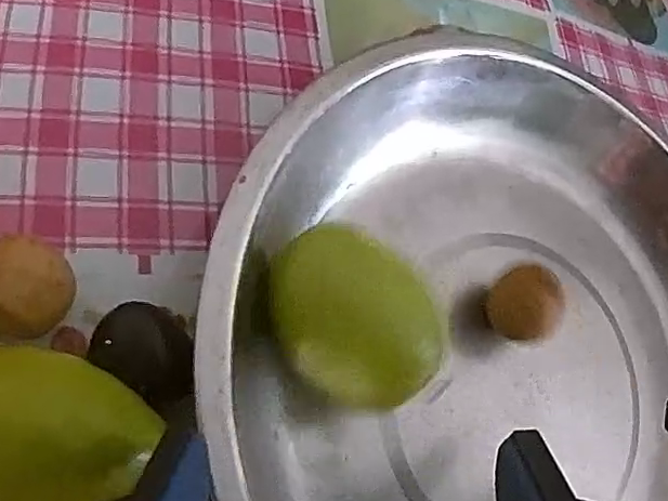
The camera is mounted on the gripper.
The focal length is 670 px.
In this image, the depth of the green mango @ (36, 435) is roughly 0.12 m.
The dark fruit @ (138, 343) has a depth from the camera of 0.14 m.
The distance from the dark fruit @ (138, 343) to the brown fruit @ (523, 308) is 0.12 m.
